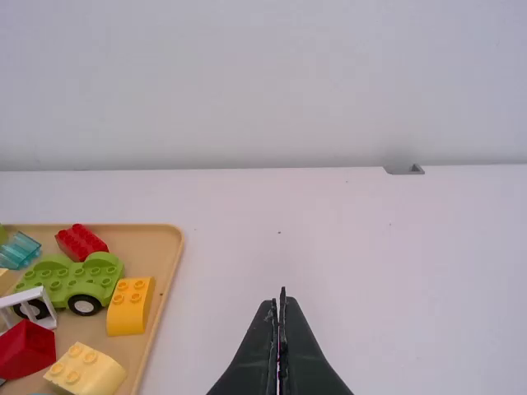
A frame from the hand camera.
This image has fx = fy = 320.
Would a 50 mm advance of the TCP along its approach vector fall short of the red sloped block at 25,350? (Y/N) Y
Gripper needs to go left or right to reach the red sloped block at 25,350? Left
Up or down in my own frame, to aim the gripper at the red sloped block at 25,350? Down
